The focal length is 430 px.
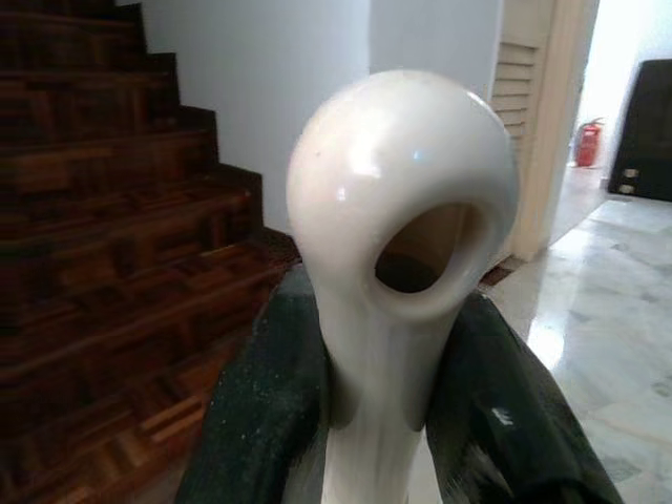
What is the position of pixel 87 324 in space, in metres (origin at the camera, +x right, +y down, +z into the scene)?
(-0.505, 0.151, 0.854)

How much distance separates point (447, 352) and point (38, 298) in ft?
3.494

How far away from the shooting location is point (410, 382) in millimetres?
68

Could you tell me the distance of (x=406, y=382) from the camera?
0.068 m

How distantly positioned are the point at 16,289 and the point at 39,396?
0.760 ft

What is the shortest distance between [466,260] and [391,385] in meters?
0.024

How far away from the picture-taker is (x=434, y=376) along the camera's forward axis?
0.237 ft

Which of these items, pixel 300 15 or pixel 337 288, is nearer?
pixel 337 288

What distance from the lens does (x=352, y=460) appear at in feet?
0.286

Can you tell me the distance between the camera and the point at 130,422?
0.832 metres

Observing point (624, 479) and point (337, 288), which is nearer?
point (337, 288)

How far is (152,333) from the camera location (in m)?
0.889

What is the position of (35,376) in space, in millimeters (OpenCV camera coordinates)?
(-559, 233, 782)

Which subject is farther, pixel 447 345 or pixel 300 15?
pixel 300 15

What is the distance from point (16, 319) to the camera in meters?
0.856

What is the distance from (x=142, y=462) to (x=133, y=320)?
270 mm

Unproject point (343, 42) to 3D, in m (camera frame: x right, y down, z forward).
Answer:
(0.007, -0.413, 0.854)

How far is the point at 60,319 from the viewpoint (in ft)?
2.828

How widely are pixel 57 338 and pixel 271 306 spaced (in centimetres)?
92.9

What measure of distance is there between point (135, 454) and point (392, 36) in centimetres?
94.6

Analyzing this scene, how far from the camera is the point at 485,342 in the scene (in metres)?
0.069
